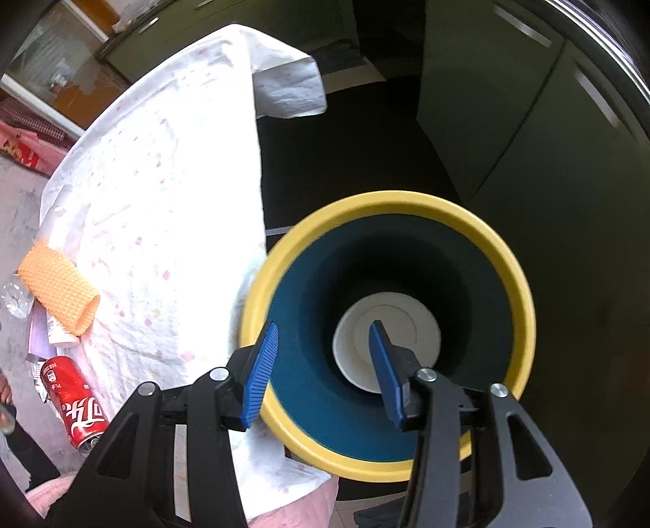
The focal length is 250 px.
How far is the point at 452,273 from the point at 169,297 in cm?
23.6

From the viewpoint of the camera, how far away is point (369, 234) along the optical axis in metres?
0.207

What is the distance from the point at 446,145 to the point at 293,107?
0.547m

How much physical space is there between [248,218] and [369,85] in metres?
1.102

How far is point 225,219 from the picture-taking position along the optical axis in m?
0.177

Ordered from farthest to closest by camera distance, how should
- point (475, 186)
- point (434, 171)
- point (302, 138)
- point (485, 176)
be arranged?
point (302, 138) > point (434, 171) > point (475, 186) > point (485, 176)

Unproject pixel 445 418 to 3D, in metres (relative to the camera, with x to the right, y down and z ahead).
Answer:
(0.035, 0.043, 0.055)

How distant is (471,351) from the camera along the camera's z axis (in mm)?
207

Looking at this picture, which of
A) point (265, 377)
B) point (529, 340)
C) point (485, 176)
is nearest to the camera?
point (265, 377)

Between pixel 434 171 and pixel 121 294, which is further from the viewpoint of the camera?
pixel 434 171

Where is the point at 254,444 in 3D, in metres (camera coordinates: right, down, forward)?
(-0.062, 0.164, 0.182)

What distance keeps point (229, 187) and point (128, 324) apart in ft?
0.469

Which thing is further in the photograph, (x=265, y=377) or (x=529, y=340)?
(x=529, y=340)

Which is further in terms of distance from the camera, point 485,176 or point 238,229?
point 485,176

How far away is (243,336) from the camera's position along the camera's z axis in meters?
0.176

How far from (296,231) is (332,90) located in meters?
1.131

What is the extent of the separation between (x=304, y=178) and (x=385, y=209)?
76.8cm

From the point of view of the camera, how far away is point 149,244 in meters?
0.165

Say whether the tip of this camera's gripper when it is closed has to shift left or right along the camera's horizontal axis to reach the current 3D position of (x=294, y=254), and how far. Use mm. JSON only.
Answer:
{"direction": "left", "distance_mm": 22}

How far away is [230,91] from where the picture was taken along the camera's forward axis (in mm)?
186

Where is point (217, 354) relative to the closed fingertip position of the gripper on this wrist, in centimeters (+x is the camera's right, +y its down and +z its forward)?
(-7.4, 2.5, 2.9)

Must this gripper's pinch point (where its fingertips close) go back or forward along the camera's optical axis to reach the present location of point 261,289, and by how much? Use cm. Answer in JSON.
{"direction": "forward", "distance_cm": 5.4}

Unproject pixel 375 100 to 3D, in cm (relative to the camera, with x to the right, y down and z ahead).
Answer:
(23.3, -72.9, 89.9)

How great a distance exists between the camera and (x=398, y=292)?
0.959 ft

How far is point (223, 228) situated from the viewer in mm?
175

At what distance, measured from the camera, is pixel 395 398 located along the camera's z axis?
0.071m

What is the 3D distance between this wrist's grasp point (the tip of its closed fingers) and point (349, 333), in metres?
0.186
